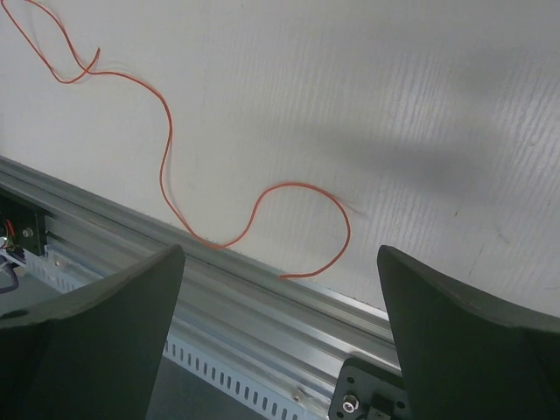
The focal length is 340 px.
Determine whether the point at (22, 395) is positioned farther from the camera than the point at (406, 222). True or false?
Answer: False
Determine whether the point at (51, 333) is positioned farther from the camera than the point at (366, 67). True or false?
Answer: False
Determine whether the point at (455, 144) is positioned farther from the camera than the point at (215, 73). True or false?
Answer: False
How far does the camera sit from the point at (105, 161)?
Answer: ~36 centimetres
